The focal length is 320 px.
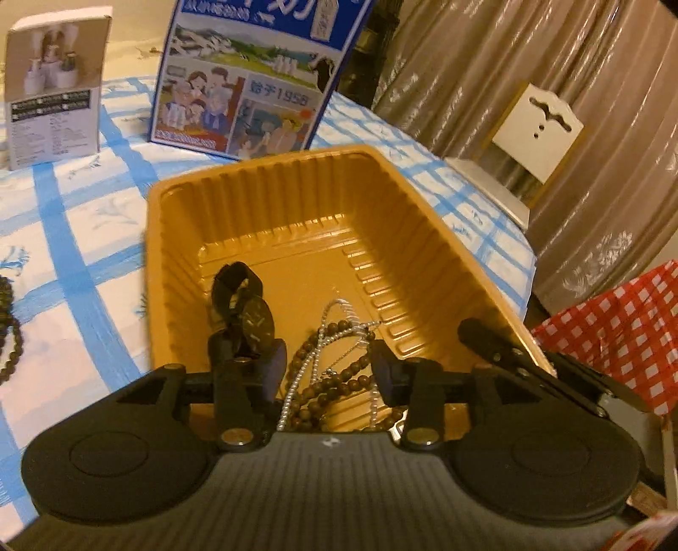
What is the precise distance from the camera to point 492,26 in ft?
3.407

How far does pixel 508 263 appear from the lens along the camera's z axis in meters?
0.507

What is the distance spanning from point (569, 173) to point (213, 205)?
1.579 m

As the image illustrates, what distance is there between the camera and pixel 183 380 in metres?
0.084

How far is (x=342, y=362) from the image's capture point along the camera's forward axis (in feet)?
0.750

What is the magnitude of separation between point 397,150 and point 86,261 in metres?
0.667

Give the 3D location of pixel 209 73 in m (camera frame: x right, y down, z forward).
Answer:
(-0.145, -0.236, 0.309)

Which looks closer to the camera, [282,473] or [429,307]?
[282,473]

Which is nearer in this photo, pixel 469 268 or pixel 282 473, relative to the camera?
pixel 282 473

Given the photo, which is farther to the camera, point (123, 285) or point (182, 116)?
point (182, 116)

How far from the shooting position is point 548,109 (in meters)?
1.036

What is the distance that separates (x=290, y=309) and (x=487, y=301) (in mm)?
150

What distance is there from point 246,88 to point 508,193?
1.277 m

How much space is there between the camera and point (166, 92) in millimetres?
315

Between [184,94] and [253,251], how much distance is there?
0.235 meters

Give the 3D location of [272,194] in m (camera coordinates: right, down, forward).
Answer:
(-0.051, -0.066, 0.275)

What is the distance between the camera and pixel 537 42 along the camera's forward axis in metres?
0.958

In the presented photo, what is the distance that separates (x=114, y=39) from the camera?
2.191 feet

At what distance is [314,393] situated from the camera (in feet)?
0.649

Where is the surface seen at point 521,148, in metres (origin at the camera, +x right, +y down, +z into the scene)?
(0.879, -0.550, 1.177)

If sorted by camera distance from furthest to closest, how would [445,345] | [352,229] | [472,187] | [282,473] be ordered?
1. [472,187]
2. [352,229]
3. [445,345]
4. [282,473]

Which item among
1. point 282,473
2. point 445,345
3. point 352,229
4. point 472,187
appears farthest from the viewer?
point 472,187

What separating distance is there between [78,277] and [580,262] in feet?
5.933
